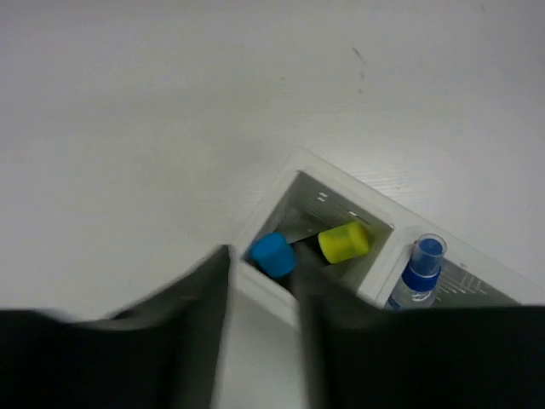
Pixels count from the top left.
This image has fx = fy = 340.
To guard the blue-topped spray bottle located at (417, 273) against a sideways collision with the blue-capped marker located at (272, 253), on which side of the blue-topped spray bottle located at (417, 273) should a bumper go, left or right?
left

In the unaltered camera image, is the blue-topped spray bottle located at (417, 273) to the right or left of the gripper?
right

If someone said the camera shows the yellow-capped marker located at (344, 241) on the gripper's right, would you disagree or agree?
agree

